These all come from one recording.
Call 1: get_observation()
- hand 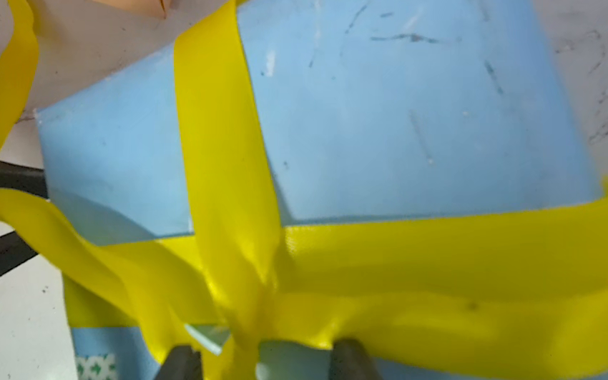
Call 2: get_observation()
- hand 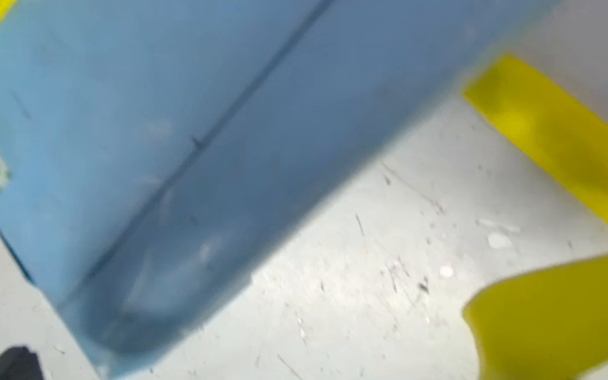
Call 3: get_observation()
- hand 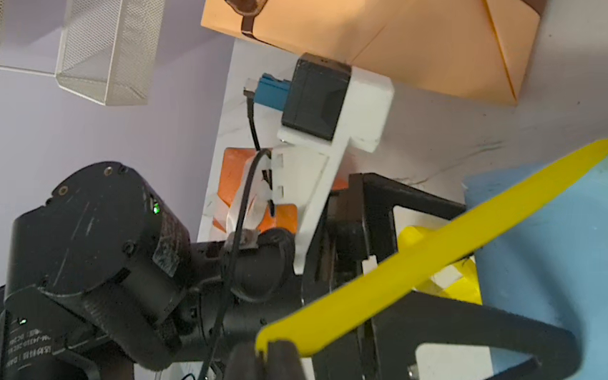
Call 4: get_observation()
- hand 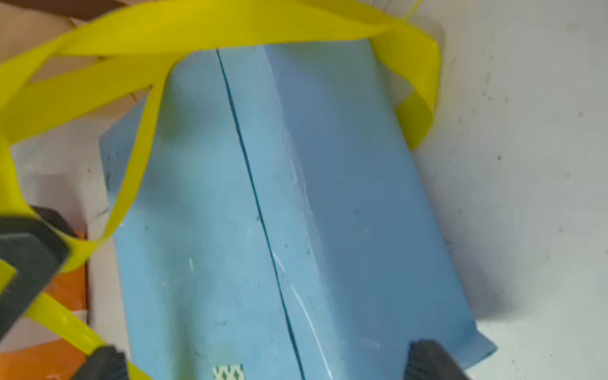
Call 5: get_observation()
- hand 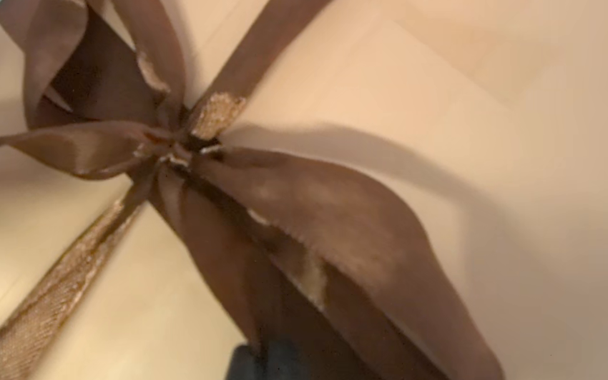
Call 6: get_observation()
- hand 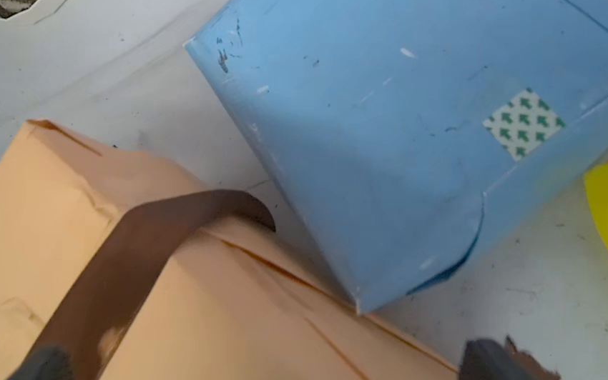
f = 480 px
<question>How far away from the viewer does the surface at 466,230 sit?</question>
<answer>16.6cm</answer>
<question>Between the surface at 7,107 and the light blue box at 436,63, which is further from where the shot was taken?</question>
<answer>the surface at 7,107</answer>
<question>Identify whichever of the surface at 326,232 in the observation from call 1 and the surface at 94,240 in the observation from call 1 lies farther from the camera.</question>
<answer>the surface at 94,240 in the observation from call 1</answer>
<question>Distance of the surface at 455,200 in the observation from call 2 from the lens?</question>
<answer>15.7cm</answer>
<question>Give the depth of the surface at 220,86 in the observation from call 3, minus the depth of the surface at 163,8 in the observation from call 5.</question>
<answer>62.2cm</answer>
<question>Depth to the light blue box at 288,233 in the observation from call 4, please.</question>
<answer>16.4cm</answer>
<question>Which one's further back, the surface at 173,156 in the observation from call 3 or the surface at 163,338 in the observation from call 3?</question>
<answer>the surface at 173,156 in the observation from call 3</answer>
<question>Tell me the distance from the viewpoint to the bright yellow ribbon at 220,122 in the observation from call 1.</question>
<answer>11.0cm</answer>
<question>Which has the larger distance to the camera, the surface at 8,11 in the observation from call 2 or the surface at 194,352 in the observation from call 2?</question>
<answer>the surface at 194,352 in the observation from call 2</answer>
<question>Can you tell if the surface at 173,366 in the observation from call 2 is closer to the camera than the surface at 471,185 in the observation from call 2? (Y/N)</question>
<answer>N</answer>
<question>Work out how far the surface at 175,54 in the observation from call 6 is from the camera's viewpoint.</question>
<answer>31.4cm</answer>
